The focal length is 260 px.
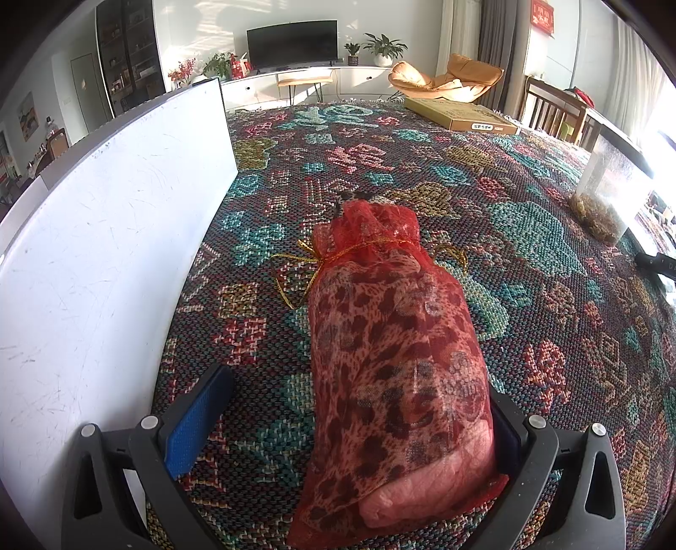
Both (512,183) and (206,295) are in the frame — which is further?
(512,183)

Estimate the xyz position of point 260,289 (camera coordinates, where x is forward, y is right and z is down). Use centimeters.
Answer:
(13.9, -4.5, -0.1)

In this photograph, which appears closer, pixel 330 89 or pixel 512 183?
pixel 512 183

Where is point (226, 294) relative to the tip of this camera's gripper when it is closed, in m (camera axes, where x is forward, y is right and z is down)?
(0.007, -0.065, -0.033)

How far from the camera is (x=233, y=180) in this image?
212 mm

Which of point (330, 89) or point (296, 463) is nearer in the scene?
point (296, 463)

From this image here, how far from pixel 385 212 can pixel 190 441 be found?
11.9cm

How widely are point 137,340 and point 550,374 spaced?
0.702 ft

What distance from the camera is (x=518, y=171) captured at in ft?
0.787

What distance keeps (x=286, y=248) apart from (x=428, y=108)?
35.4cm

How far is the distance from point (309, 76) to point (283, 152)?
2.449 m

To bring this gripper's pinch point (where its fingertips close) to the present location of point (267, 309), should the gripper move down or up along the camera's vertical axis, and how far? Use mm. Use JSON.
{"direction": "up", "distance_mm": 25}

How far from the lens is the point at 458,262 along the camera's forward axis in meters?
0.152

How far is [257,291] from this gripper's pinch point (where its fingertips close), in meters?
0.058

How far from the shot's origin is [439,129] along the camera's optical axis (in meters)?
0.302

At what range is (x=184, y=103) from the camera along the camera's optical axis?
10.8 cm

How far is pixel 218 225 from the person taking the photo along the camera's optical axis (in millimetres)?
174

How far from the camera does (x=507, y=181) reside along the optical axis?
22.1 centimetres

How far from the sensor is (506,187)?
0.698ft

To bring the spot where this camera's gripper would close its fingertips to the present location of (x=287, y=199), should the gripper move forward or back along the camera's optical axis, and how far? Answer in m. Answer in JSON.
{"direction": "forward", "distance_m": 0.059}

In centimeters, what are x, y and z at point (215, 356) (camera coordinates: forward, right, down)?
(11.6, -6.3, 3.2)

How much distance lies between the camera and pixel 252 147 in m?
0.260

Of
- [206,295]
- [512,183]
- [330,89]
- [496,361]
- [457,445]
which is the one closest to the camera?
[457,445]

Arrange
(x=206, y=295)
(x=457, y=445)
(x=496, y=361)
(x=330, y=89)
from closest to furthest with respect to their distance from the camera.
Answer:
(x=457, y=445)
(x=496, y=361)
(x=206, y=295)
(x=330, y=89)

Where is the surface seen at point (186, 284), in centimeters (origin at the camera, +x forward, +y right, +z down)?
(14.2, -9.7, -0.4)

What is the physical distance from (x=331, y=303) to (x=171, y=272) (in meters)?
0.102
